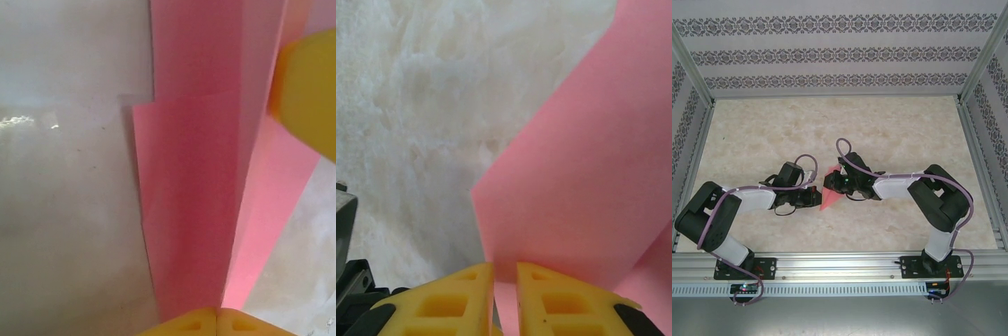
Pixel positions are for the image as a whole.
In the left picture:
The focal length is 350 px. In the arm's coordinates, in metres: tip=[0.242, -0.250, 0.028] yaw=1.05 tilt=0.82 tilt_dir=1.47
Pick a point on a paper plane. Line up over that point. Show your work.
Paper plane: at (194, 176)
Spot straight below the gripper: (188, 311)
Offset right in the picture ~ 0.000 m
Offset up in the picture ~ 0.039 m
Picture right, in the arm's axes = (cos(yaw), sin(yaw)) = (cos(1.05), sin(1.05)) = (0.498, 0.867)
Picture up, in the arm's axes = (-sin(yaw), cos(yaw)) = (-0.867, 0.498)
Move = offset right * picture right + offset up * picture up = 0.000 * (0.498, 0.867) + 0.039 * (-0.867, 0.498) = (-0.034, 0.019) m
New position = tip + move = (0.242, -0.250) + (-0.034, 0.019) = (0.208, -0.231) m
Distance to move = sqrt((-0.034)**2 + 0.019**2) = 0.039 m
Lined up already (within 0.02 m)? 0.039 >= 0.02, so no
